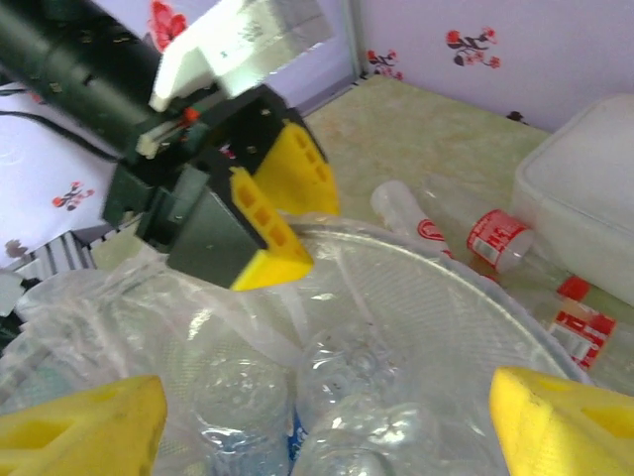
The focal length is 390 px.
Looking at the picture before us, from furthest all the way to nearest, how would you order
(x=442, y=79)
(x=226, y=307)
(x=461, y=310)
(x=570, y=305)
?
(x=442, y=79) → (x=570, y=305) → (x=226, y=307) → (x=461, y=310)

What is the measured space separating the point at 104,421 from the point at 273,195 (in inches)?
6.98

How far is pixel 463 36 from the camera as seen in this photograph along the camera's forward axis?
0.670 m

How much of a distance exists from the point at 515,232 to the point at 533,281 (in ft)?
0.190

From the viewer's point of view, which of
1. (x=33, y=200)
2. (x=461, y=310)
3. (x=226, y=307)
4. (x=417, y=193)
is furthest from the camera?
(x=33, y=200)

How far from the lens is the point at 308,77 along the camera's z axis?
34.77 inches

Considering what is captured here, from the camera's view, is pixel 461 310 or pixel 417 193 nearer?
pixel 461 310

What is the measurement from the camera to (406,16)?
0.746 m

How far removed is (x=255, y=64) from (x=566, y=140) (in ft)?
1.519

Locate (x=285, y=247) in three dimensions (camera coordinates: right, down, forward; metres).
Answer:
(-0.016, 0.004, 0.178)

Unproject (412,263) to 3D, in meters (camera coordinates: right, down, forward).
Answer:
(0.043, 0.011, 0.181)

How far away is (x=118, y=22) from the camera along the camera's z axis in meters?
0.190

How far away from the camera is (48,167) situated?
668mm

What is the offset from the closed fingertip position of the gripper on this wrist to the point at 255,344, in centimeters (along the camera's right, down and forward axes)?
(-3.9, 2.5, 13.0)

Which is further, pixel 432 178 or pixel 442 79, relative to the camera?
pixel 442 79

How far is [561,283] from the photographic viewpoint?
411mm

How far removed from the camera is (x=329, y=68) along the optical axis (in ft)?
2.957

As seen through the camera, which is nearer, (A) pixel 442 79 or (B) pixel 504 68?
(B) pixel 504 68

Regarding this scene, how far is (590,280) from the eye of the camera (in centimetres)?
43.0

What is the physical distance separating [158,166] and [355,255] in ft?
0.333

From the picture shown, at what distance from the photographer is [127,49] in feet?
0.594

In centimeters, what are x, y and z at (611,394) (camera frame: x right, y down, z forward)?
(5.6, 3.0, 7.3)

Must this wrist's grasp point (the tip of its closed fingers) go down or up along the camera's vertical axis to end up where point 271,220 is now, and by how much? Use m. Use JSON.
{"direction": "up", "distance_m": 0.045}

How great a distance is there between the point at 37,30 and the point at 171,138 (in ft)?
0.258

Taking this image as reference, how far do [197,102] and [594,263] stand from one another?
1.421 ft

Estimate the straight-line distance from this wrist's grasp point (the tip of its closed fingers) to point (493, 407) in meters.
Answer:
0.040

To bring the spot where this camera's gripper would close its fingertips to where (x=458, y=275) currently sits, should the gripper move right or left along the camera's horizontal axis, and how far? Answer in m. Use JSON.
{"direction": "right", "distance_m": 0.059}
